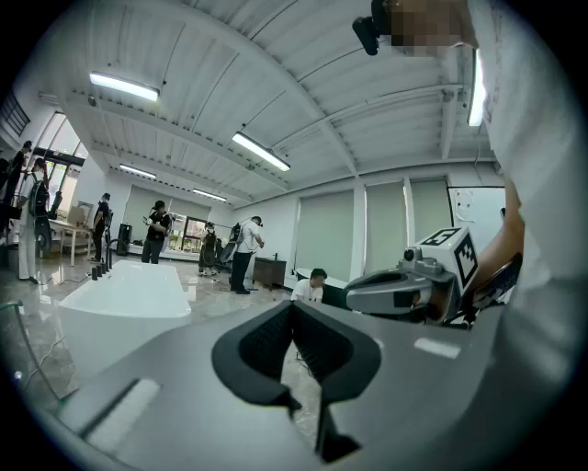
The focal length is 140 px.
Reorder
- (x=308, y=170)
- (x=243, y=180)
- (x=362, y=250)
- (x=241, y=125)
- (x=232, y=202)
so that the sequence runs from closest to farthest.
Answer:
(x=241, y=125) < (x=362, y=250) < (x=308, y=170) < (x=243, y=180) < (x=232, y=202)

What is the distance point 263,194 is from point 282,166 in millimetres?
2171

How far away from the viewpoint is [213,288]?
2.598 m

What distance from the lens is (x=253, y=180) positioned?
3.645 meters

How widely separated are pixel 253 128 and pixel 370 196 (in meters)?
2.493

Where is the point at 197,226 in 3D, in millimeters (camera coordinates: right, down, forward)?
(-3637, -386, 4697)

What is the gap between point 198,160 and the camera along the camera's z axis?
8.863ft

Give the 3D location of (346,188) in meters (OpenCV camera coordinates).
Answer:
(1.185, -1.070, 2.847)

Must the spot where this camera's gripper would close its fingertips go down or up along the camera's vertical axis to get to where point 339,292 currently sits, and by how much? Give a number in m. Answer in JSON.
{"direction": "down", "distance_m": 0.763}

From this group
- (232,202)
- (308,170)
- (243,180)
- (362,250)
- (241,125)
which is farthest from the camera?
(232,202)

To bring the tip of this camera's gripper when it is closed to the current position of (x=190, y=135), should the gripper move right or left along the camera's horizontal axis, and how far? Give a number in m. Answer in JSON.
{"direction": "left", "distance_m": 1.785}

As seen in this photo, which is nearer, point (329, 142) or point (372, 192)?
point (329, 142)

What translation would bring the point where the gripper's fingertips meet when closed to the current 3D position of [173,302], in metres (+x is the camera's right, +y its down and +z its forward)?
(-0.726, 0.340, 0.530)

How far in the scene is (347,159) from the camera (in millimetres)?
2142

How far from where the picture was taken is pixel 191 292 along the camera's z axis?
2107mm

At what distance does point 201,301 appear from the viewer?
1.867 meters

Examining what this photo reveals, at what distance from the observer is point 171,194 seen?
4.092 m

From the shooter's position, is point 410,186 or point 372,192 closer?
point 410,186

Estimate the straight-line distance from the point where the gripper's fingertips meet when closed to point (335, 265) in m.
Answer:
2.914

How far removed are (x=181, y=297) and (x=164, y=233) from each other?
2067mm

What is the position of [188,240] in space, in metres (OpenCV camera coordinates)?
(-3.902, 0.138, 4.537)

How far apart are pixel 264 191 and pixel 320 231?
7.617ft

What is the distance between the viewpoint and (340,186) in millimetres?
2913

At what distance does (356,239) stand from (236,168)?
10.355ft

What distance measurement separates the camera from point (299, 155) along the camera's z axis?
8.064 feet

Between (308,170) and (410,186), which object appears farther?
(308,170)

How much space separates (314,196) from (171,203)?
5.111 meters
